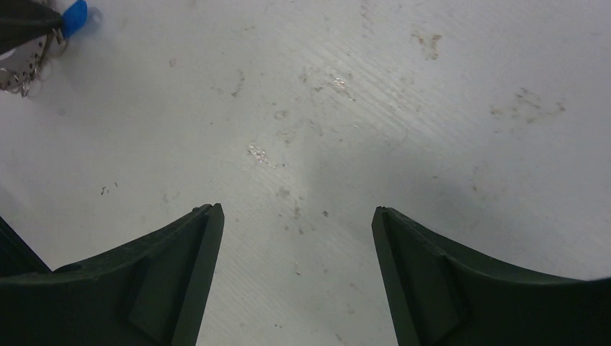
How far forward until the jaws are level with the blue tag at (75, 14)? Roughly is fine. 184 millimetres
Is the blue tag at (75, 14) left or right of the robot hand? left
